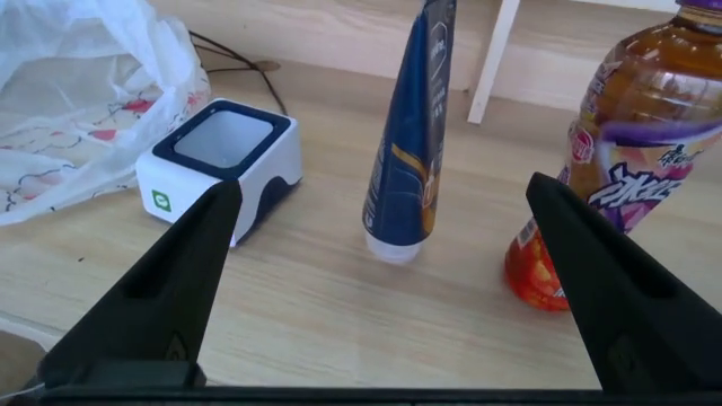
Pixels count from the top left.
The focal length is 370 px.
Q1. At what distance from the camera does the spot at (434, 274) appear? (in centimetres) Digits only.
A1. 29

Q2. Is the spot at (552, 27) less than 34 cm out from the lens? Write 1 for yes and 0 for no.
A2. 0

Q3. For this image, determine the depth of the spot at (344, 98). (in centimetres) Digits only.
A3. 52

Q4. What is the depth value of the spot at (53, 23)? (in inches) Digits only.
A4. 18

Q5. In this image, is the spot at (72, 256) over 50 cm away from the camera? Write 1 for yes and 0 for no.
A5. 0

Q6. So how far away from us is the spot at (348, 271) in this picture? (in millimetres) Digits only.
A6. 293

